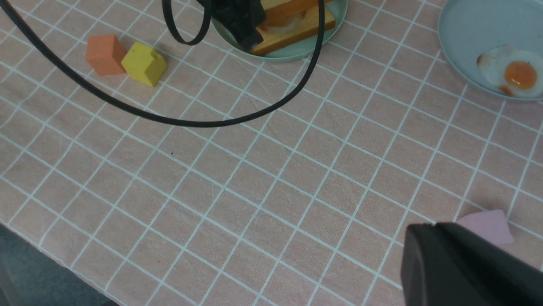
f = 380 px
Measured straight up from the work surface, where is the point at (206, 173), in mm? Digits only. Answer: 0
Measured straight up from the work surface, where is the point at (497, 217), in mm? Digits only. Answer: 35
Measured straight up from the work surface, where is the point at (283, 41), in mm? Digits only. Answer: 17
